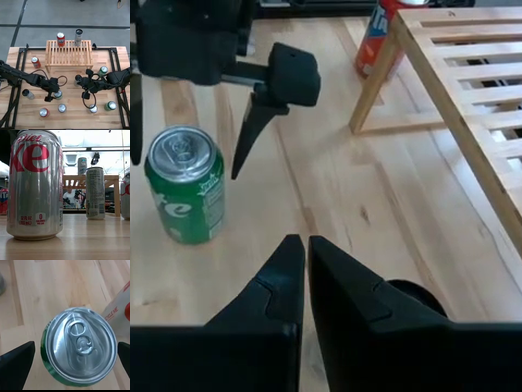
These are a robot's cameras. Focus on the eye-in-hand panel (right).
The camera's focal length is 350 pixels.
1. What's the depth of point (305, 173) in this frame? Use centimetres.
43 centimetres.
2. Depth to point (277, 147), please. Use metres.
0.44 metres.
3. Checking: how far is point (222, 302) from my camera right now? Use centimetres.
34 centimetres.
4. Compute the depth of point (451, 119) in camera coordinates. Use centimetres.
30 centimetres.
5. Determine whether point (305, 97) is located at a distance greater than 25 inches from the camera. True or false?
False.
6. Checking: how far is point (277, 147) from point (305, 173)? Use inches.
2 inches.
